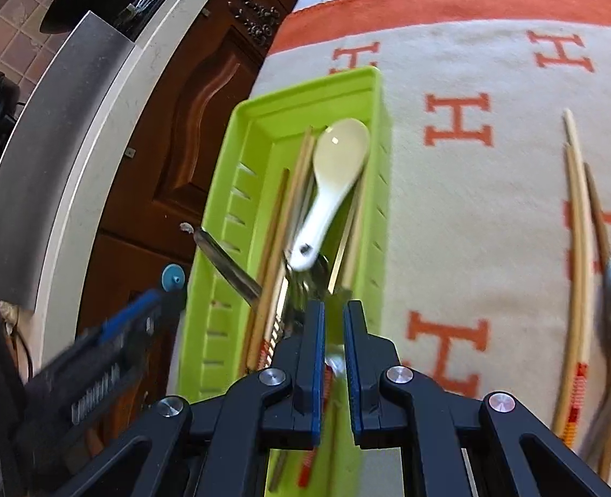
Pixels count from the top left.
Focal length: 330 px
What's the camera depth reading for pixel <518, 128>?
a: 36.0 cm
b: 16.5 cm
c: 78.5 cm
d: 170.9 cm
b
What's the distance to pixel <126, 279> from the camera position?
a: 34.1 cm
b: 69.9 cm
a
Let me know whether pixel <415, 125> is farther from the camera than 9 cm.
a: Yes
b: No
a
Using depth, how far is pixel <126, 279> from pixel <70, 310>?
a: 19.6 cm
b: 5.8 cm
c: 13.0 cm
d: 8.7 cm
d
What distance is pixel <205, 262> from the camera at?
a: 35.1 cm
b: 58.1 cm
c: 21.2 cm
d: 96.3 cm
c
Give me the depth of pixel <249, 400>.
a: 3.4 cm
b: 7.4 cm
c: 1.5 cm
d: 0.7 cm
b
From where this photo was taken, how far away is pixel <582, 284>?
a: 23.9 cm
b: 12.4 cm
b
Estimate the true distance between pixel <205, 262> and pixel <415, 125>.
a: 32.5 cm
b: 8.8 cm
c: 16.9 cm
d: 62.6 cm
c
